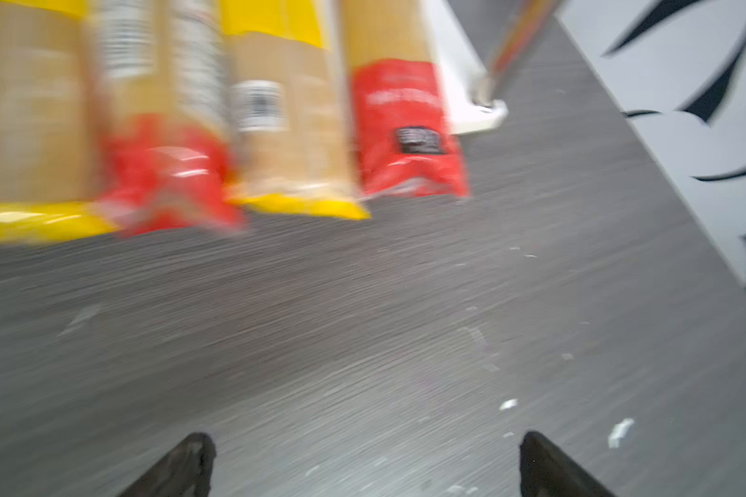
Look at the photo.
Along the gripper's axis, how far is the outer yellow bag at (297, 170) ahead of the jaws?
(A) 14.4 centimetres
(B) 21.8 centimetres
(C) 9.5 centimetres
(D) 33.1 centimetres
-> A
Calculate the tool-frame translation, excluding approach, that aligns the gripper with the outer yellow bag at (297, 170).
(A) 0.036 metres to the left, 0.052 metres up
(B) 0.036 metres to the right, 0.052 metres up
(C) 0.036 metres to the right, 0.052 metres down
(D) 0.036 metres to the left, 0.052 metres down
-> A
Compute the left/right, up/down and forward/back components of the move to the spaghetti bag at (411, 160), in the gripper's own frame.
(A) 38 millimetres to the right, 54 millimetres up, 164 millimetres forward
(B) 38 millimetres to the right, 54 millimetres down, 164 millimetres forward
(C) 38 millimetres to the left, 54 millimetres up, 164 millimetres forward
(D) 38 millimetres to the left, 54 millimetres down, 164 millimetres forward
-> A
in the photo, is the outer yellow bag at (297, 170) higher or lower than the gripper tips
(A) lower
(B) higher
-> B
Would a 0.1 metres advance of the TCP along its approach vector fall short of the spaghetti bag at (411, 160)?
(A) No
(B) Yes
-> B
